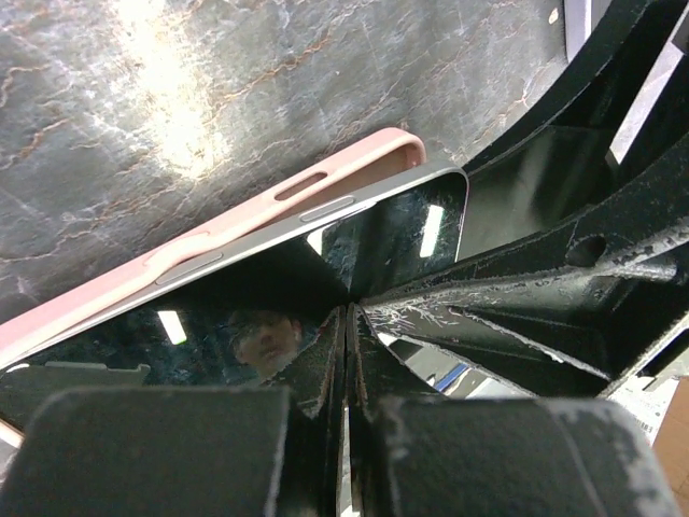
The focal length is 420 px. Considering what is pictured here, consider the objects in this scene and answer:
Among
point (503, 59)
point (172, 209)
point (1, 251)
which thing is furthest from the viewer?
point (503, 59)

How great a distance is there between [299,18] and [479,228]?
95 mm

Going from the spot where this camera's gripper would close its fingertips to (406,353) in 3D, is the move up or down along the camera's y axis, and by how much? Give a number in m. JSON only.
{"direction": "down", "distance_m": 0.038}

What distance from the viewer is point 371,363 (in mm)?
92

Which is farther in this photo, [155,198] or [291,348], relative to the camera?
[291,348]

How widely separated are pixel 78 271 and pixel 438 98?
0.451 ft

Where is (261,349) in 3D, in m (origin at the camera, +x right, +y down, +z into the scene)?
(-0.029, 0.029, 0.138)

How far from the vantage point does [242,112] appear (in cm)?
11.6

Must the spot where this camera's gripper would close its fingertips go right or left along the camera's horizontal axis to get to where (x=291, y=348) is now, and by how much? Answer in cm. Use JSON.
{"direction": "left", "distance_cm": 1.9}

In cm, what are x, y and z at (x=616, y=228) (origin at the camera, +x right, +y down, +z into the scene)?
(5.9, -0.7, 9.2)

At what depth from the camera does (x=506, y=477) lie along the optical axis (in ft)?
0.10

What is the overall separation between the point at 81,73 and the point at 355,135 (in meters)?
0.08

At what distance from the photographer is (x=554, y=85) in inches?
5.36

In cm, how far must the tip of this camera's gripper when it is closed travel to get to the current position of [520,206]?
7.3

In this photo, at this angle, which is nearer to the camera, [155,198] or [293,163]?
[155,198]

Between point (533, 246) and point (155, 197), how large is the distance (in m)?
0.10

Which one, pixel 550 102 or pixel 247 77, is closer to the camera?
pixel 247 77

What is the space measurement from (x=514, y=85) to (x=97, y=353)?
19.7 centimetres

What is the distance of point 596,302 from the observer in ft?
0.37

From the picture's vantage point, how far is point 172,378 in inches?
4.91

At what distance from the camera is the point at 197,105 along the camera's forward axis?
10.8 cm

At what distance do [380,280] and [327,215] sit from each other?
0.04 m

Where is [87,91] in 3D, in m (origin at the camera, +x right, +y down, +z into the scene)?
(-0.057, -0.037, 0.091)

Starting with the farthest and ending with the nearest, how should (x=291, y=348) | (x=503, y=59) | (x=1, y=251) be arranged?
(x=503, y=59)
(x=291, y=348)
(x=1, y=251)

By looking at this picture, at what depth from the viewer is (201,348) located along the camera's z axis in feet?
0.41

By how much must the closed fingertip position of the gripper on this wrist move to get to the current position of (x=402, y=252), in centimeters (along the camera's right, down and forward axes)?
(2.0, -2.1, 0.1)

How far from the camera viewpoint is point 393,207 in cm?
13.4
